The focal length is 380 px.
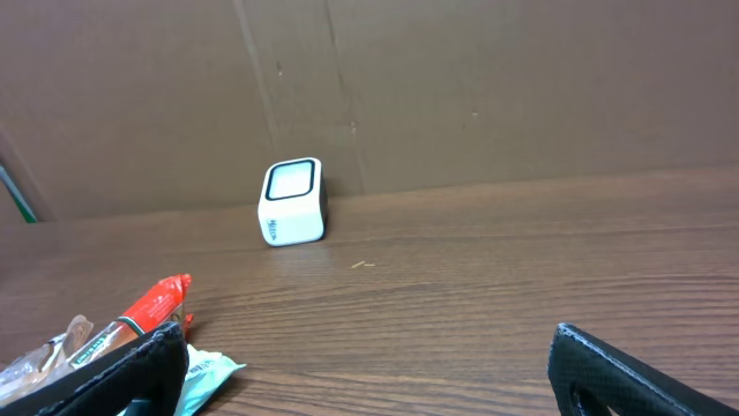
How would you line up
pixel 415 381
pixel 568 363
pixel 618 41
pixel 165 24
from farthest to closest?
1. pixel 165 24
2. pixel 618 41
3. pixel 415 381
4. pixel 568 363

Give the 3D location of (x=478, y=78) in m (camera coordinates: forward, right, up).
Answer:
(0.541, 0.163, 0.186)

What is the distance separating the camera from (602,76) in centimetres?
50.6

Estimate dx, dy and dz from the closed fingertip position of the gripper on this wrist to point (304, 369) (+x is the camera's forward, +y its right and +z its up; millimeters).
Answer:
(236, -55, -109)

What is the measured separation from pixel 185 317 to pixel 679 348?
18.25 inches

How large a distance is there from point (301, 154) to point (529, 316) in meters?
0.458

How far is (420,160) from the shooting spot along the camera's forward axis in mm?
617

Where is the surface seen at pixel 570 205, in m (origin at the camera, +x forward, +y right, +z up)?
(0.495, 0.272, 0.002)

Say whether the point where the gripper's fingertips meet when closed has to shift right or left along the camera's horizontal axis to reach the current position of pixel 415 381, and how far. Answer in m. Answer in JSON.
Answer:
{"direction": "right", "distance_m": 0.039}

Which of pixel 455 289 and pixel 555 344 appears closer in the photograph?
pixel 555 344

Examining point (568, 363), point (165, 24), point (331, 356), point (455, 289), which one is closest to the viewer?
point (568, 363)

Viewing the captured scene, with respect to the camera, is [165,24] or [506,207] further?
[165,24]

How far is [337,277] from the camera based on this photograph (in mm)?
446

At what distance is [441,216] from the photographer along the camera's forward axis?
53.4 cm

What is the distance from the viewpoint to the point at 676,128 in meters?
0.514

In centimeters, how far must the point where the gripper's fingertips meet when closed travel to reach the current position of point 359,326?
28.3

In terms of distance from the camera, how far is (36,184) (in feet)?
2.795

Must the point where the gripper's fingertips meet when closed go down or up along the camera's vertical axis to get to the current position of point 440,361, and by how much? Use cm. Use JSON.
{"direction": "down", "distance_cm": 9.4}

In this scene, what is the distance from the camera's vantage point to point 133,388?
2.93 inches

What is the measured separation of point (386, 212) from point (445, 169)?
12.6cm

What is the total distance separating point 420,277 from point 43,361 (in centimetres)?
36.9

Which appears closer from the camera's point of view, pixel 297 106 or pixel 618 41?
pixel 618 41

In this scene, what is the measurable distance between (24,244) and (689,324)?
1.055 metres

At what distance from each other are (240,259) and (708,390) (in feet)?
1.631

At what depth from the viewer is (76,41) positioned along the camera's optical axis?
2.167 feet

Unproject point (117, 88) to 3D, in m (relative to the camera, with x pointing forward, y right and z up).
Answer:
(0.686, -0.460, 0.218)

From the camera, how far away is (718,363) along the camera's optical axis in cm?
26.5
